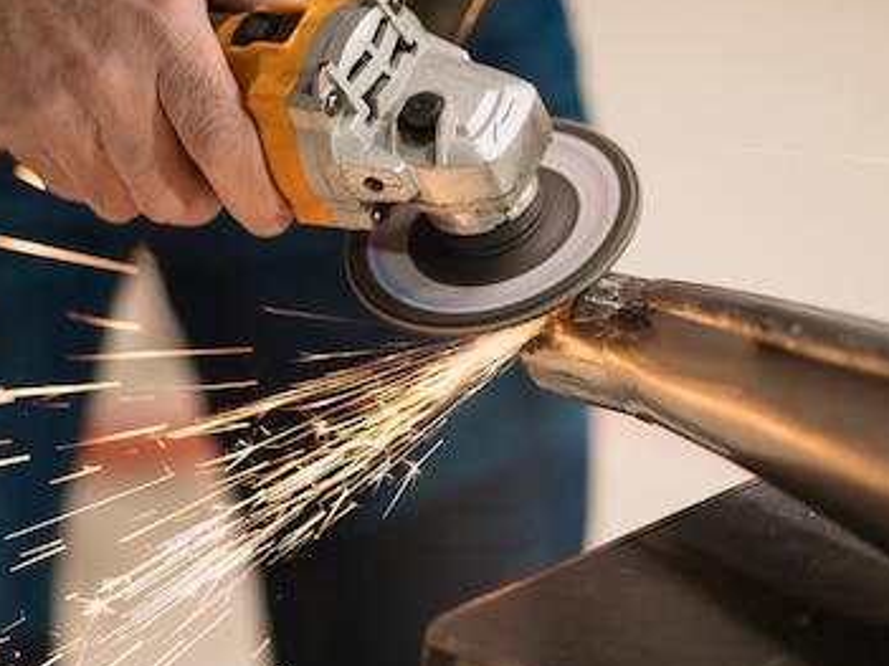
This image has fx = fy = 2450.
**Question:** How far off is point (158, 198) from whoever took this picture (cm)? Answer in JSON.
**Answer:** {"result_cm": 104.5}

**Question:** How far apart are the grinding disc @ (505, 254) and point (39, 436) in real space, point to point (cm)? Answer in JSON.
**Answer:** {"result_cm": 32.1}

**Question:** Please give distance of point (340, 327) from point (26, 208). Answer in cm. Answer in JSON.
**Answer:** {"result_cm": 16.6}

